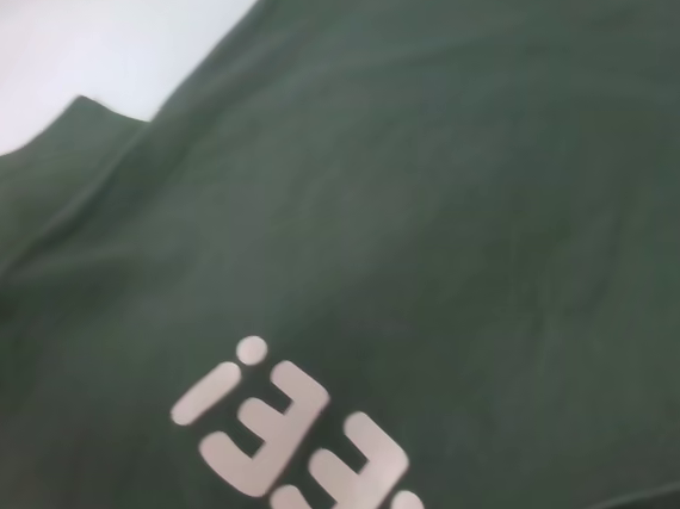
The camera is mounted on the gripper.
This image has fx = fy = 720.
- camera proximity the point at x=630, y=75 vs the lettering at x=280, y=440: The lettering at x=280, y=440.
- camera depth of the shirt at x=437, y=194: 0.360 m.
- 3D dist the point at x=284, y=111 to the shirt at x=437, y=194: 0.112 m.
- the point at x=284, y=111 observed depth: 0.417 m.
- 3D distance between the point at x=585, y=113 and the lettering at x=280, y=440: 0.223 m.
